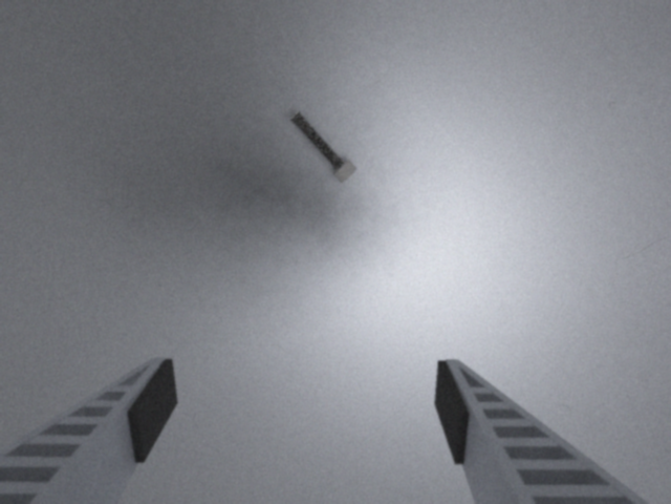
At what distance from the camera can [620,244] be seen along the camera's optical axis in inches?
6.67

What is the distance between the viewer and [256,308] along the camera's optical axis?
6.84 inches

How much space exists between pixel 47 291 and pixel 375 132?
141 mm

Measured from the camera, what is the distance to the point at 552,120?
0.156 meters

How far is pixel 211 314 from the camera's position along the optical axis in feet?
0.571

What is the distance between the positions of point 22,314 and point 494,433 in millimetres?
181

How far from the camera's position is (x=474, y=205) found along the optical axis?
0.164 m

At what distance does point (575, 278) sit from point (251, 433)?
0.151 meters

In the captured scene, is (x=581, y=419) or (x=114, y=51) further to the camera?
(x=581, y=419)

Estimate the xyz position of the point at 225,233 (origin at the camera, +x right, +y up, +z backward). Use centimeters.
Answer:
(-4.2, 0.7, -16.5)

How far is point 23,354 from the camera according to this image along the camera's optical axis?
0.582ft

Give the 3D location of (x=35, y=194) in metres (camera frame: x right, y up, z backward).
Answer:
(-0.111, 0.021, -0.160)

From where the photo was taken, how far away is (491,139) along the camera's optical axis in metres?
0.158

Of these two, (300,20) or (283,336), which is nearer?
(300,20)

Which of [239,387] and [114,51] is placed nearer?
[114,51]

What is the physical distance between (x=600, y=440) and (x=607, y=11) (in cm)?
17.5

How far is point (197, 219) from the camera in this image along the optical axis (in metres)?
0.164
